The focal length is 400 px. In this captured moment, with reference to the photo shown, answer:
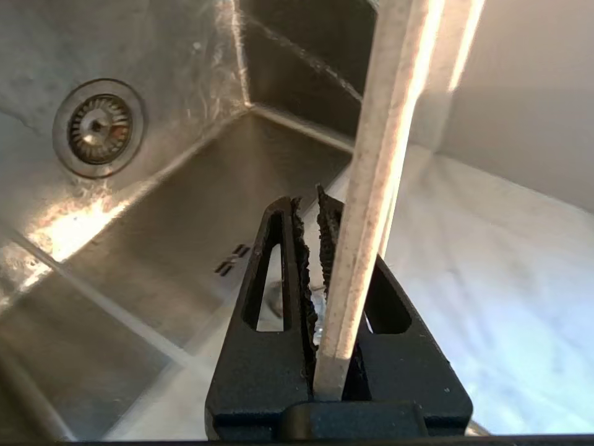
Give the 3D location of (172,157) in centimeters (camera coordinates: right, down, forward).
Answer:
(-17.6, -9.1, 54.4)

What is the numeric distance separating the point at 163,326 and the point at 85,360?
3.34 inches

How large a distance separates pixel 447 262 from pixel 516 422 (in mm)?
212

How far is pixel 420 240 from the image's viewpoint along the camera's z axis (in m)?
0.609

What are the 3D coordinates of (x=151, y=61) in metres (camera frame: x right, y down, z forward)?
(-0.172, -0.191, 0.457)

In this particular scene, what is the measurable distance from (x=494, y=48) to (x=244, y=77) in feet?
1.159

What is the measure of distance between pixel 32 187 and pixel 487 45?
0.605 meters

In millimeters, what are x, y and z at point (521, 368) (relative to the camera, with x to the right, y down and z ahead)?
(268, 175, 491)

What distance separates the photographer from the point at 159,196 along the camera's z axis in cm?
52.3

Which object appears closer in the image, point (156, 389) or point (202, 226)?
point (156, 389)

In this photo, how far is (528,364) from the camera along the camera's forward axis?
0.494 m

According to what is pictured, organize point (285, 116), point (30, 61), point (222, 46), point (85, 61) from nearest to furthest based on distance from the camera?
point (30, 61), point (85, 61), point (222, 46), point (285, 116)

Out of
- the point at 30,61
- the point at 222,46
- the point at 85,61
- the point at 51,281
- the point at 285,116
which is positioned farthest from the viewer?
the point at 285,116

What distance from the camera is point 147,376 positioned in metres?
0.392

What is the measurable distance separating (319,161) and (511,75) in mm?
295

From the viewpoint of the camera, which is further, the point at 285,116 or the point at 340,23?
the point at 285,116

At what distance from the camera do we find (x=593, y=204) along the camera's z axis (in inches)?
24.71

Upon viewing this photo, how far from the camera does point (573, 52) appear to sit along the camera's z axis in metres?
0.517

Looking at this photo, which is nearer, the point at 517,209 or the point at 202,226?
the point at 202,226

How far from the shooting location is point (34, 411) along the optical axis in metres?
0.358

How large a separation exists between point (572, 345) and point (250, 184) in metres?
0.454

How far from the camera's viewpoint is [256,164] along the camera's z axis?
563 millimetres

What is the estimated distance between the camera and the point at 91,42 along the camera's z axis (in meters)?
0.388
